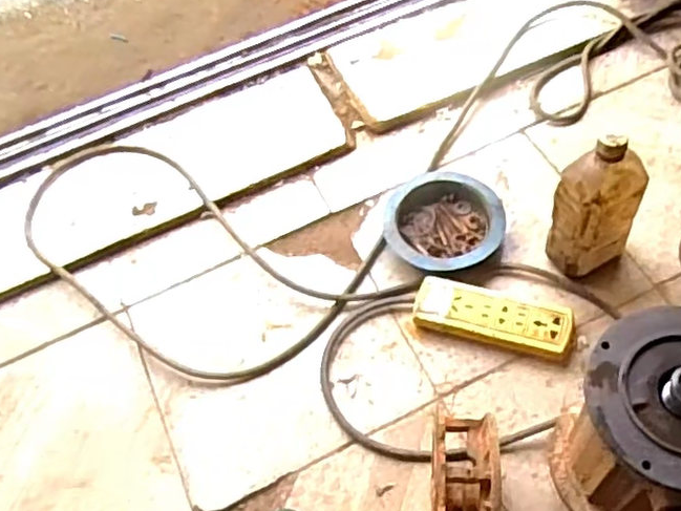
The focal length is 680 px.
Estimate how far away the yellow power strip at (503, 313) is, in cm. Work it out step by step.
Opposite edges: (414, 299), (574, 339)
Actual size ≈ 19.7 cm
Apparent size = sqrt((574 - 414)^2 + (339 - 299)^2) = 165 px
Depth = focal length * actual size / apparent size = 680 * 19.7 / 165 = 81.2 cm
